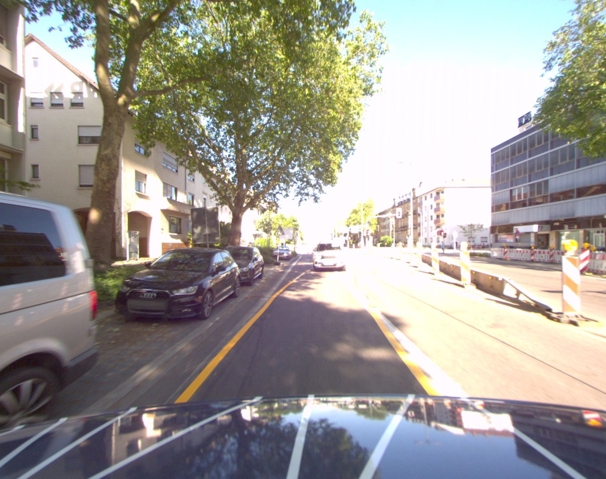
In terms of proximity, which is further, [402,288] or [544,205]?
[544,205]

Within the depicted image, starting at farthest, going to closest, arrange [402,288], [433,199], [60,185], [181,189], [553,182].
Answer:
[433,199]
[553,182]
[181,189]
[60,185]
[402,288]

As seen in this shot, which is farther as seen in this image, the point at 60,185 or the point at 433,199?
the point at 433,199

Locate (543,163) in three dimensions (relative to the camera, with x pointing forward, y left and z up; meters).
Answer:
(37.30, -30.95, 9.62)

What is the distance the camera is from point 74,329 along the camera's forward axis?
2.62 metres

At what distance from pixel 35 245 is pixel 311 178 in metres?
25.8

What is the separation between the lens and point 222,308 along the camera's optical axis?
307 inches

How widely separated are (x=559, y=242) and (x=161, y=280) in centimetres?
4549

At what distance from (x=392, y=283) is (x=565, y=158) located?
36.9m

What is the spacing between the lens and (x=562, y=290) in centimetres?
522

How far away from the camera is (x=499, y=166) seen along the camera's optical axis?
1823 inches

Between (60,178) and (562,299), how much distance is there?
29.2 m

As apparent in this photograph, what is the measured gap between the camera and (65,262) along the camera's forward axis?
8.60 feet

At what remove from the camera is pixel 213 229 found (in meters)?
13.5

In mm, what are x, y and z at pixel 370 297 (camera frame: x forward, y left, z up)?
(8869, -2041, -1777)

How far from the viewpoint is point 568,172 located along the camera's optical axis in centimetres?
3341

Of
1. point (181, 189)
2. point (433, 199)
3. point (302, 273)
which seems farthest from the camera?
point (433, 199)

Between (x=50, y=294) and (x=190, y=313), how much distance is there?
329 cm

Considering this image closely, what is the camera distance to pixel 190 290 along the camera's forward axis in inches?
227

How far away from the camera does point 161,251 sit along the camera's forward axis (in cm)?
2689

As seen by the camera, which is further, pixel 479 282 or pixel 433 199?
pixel 433 199

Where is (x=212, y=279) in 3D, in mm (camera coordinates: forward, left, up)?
(6663, 2000, -903)

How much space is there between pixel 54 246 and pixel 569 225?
45263mm
